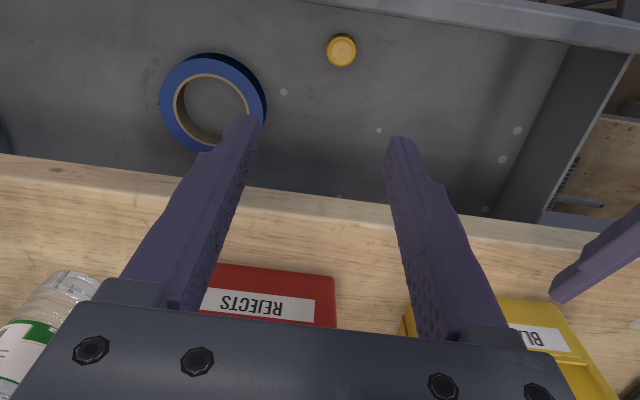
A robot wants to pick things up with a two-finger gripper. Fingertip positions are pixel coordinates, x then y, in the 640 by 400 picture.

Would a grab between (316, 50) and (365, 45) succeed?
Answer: Yes

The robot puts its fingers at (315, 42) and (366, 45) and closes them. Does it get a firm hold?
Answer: Yes

